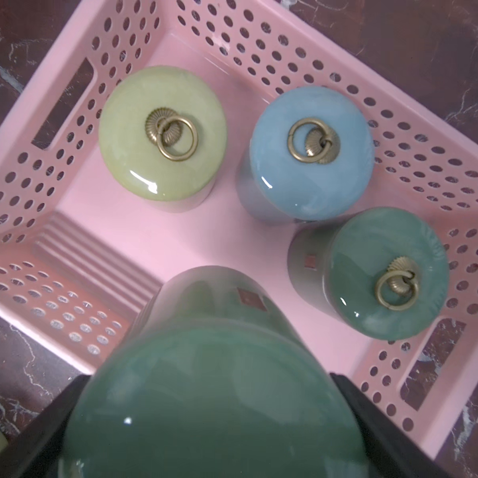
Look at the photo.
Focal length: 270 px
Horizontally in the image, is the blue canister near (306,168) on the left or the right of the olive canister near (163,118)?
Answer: right
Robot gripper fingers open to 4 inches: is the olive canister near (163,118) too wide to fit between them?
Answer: nope
